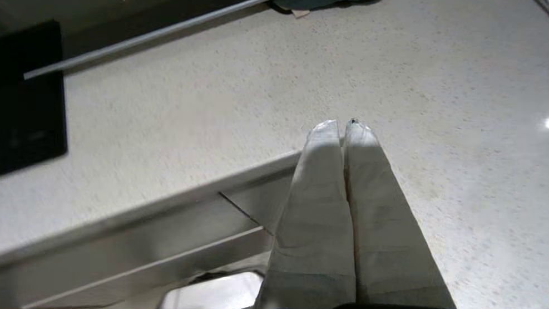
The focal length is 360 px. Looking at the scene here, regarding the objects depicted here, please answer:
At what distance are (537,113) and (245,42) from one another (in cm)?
38.9

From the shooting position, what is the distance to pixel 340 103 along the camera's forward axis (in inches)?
17.29

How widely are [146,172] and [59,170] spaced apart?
12.2 centimetres

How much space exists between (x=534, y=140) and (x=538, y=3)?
0.645ft

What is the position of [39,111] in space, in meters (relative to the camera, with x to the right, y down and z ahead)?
(-0.324, -0.060, 0.517)

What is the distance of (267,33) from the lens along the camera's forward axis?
1.657 ft

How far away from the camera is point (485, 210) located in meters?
0.377

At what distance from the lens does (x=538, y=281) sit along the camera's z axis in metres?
0.344

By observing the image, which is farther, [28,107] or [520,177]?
[28,107]

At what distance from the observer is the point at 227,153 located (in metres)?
0.445

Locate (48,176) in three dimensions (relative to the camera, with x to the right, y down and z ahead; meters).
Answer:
(-0.291, 0.029, 0.482)

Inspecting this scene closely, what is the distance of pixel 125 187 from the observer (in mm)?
456

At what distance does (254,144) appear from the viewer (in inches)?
17.40

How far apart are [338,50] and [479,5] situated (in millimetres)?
202

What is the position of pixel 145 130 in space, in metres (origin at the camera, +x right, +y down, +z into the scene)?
(-0.169, -0.032, 0.483)

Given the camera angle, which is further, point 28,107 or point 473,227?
point 28,107

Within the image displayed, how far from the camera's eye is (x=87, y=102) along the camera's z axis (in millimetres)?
516

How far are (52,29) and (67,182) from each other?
190 millimetres

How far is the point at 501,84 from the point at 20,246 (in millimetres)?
626

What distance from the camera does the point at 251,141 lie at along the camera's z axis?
0.444m
